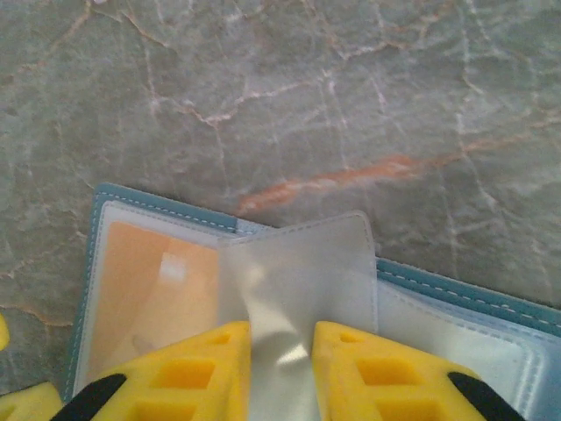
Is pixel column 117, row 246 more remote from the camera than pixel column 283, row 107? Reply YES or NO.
YES
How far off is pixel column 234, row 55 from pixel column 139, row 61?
Around 1.6 inches.
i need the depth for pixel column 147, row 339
Pixel column 147, row 339 sits about 4.6 inches away.
